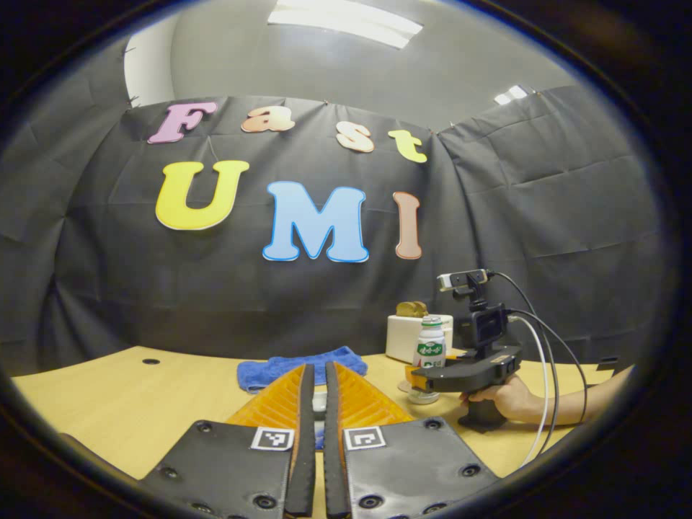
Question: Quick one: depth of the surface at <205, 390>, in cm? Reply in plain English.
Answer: In camera coordinates, the surface at <205, 390> has a depth of 38.5cm.

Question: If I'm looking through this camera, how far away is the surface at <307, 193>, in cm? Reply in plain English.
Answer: The surface at <307, 193> sits 82.1cm from the camera.

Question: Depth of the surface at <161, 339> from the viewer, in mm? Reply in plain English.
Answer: The surface at <161, 339> appears at a camera distance of 564mm.

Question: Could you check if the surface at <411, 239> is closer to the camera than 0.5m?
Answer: No.

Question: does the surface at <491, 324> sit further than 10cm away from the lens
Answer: Yes.

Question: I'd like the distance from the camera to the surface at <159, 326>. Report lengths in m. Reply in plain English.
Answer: Measured from the camera, the surface at <159, 326> is 0.567m away.

